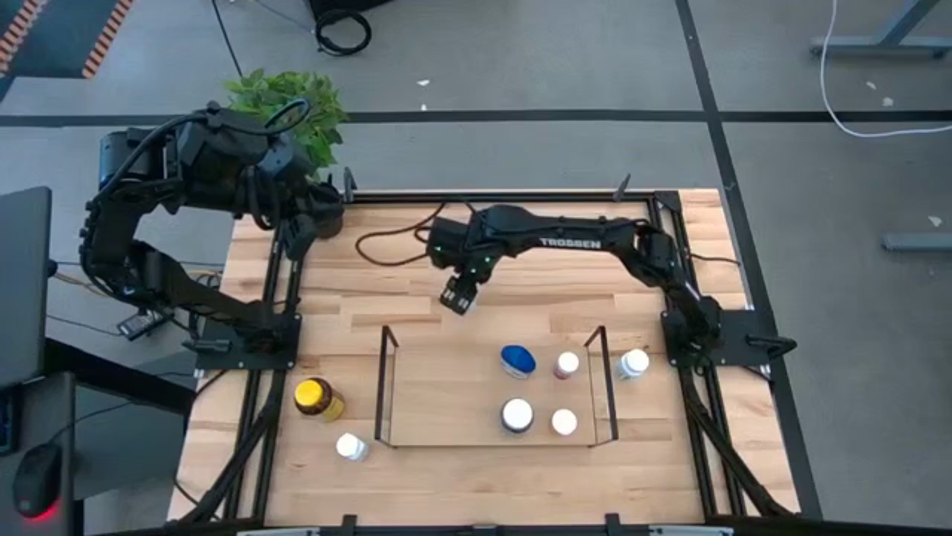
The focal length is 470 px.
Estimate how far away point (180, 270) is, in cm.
73.0
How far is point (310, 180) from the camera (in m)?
0.658
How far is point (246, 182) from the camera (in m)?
0.564
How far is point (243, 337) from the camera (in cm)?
88.9
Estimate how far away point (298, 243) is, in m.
0.575
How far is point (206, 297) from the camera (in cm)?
77.6
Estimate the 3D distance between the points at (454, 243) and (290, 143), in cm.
31.0
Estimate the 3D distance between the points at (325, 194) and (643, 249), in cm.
49.3
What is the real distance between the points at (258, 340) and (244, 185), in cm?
44.1
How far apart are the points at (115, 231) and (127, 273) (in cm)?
9.1
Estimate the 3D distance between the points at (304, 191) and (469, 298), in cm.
35.0
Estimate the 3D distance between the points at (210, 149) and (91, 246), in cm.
26.5
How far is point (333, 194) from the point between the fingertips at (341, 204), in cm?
1.8
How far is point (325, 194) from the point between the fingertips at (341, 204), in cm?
2.7
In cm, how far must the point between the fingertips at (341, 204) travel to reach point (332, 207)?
3.5
